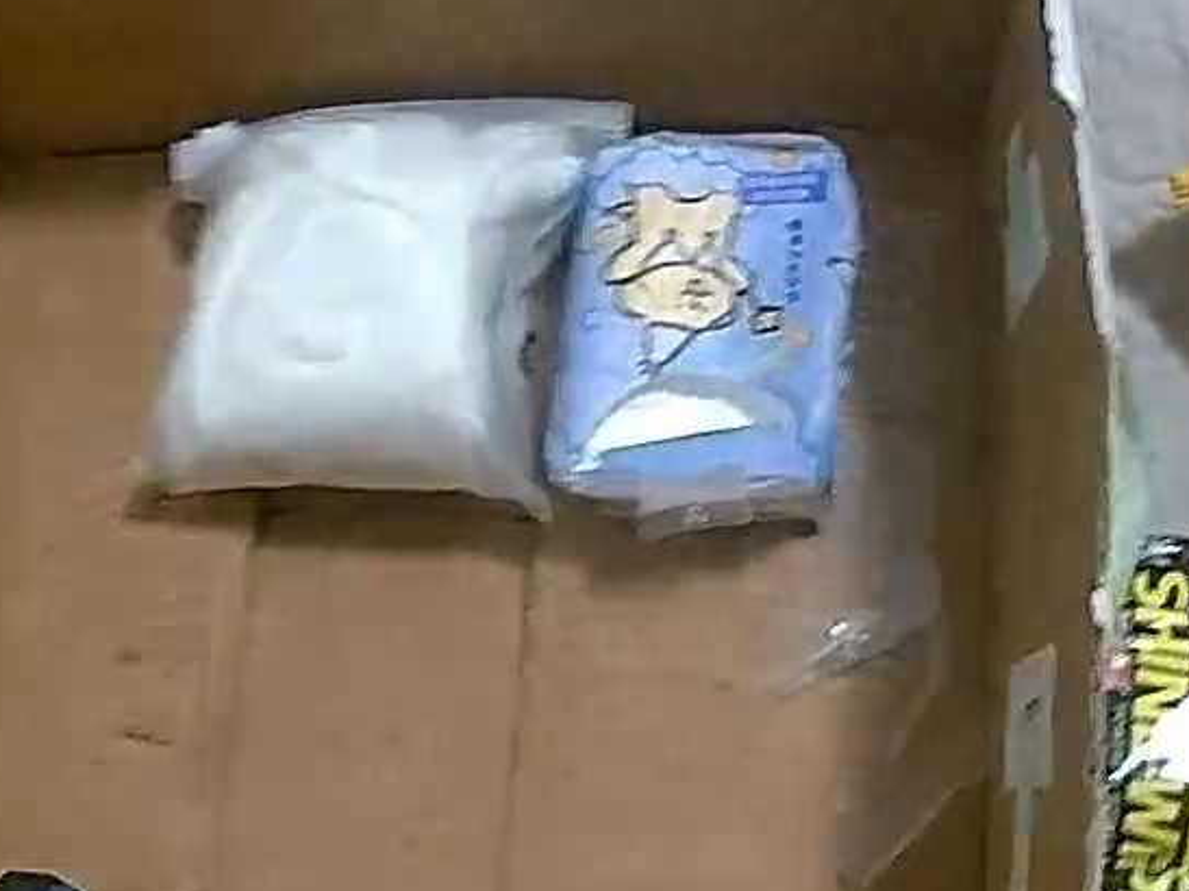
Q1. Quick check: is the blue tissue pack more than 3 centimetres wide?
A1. Yes.

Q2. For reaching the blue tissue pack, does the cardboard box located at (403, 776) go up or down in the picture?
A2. Up.

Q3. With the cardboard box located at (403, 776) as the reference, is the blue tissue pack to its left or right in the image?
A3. Right.

